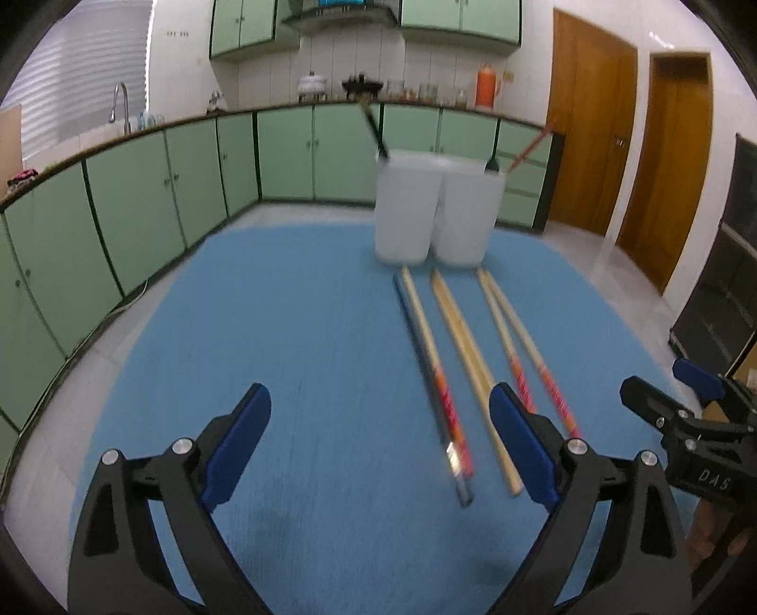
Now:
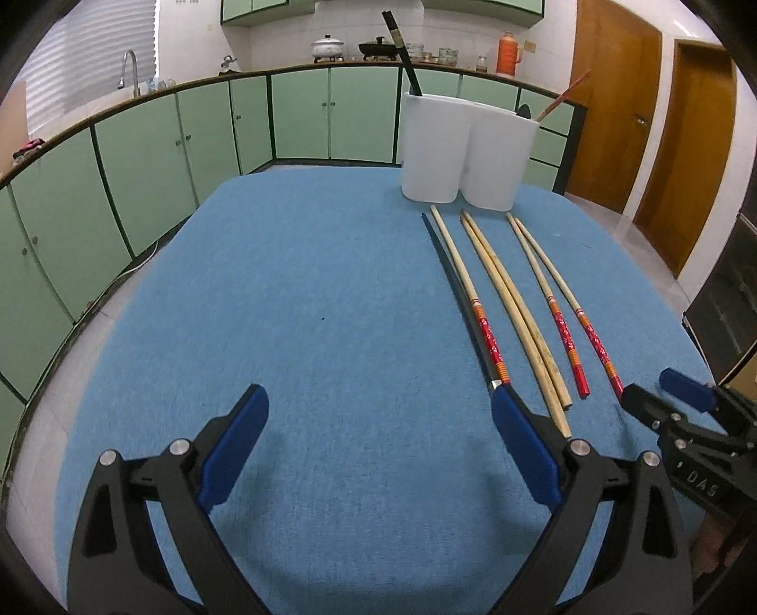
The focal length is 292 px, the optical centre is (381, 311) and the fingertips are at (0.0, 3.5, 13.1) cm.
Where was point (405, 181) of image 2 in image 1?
[378, 242]
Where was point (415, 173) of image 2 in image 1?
[387, 235]
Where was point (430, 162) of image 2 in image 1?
[401, 224]
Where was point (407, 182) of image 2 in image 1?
[380, 243]
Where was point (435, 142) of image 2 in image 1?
[405, 205]
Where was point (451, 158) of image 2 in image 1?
[421, 220]
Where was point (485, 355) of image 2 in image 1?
[442, 422]
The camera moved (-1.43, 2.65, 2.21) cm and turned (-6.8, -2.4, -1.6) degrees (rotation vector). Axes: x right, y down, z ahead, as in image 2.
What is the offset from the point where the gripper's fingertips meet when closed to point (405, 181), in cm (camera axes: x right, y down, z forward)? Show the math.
In image 1: (378, 242)
Lens distortion: too large to triangulate
Depth by eye ≈ 31.1 cm
Right of the camera ≈ 2.8 cm
Down from the camera ≈ -14.9 cm
From the fingertips = (right, down, depth) − fingertips = (2.8, -14.9, 31.1) − (0.0, 3.5, 13.1) = (2.8, -18.4, 18.0) cm
Is that point where the fingertips would close? no
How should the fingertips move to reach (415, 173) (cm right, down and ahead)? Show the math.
In image 1: (387, 235)
Lens distortion: too large to triangulate
Depth by eye ≈ 29.4 cm
Right of the camera ≈ 3.8 cm
Down from the camera ≈ -15.1 cm
From the fingertips = (right, down, depth) − fingertips = (3.8, -15.1, 29.4) − (0.0, 3.5, 13.1) = (3.8, -18.6, 16.3) cm
Is that point where the fingertips would close? no
